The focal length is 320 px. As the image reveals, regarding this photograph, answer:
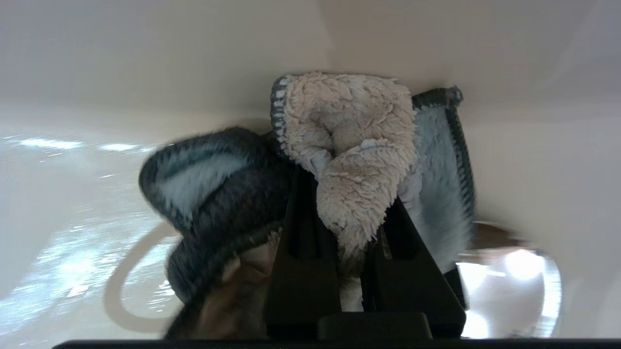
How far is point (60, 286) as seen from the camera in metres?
0.147

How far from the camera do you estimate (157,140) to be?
0.139 meters

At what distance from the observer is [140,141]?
139 mm

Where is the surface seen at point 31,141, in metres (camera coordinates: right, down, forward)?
(-0.122, -0.017, 0.136)

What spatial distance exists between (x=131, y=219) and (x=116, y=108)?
0.165 feet

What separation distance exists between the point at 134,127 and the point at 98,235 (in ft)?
0.176

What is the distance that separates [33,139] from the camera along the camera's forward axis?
13.6 cm

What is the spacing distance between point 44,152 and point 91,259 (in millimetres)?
52

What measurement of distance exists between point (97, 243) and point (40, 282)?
0.033m

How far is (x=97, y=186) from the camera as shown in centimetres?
14.1

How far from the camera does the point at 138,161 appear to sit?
5.56 inches

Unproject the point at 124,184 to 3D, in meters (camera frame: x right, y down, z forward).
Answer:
(-0.084, 0.002, 0.142)

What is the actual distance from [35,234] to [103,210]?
32mm

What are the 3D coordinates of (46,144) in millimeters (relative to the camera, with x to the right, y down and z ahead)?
(-116, -15, 137)

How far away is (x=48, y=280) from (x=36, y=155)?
0.058 meters

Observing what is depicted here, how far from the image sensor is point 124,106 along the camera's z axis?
0.431 feet

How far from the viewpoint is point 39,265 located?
144 millimetres

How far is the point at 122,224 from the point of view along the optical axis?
0.145 m
